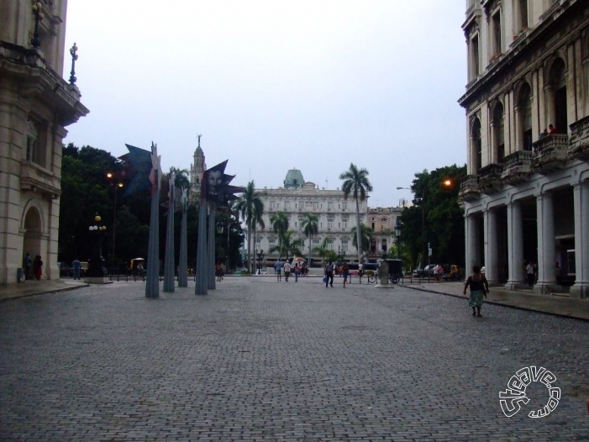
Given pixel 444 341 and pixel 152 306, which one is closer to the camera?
pixel 444 341

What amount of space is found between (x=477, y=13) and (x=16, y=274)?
95.7 feet

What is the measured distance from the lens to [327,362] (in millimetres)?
9141

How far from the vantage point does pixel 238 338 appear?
462 inches

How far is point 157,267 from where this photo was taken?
2426 cm

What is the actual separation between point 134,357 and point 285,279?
43.8 meters

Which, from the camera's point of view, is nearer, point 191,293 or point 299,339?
point 299,339

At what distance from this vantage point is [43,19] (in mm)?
33928

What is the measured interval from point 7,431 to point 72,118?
3348cm

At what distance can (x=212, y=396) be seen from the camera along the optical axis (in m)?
6.91

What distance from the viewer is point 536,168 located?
27.1 meters

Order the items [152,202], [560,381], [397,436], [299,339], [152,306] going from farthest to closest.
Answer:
1. [152,202]
2. [152,306]
3. [299,339]
4. [560,381]
5. [397,436]

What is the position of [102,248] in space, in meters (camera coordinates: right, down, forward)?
(-20.71, 2.95, 67.24)

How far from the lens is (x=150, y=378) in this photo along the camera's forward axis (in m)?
7.82

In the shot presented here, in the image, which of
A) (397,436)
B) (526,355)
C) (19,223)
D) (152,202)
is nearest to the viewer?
(397,436)

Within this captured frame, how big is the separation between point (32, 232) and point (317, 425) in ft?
105

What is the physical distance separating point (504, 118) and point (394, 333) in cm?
2323

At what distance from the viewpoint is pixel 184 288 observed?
32.4m

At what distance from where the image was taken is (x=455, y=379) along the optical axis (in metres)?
7.97

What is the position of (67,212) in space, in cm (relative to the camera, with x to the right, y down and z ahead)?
(-1983, -77, 5436)

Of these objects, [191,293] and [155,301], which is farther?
[191,293]

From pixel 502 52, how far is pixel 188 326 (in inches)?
1029

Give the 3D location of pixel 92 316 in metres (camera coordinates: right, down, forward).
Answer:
(-5.13, 2.42, 15.76)
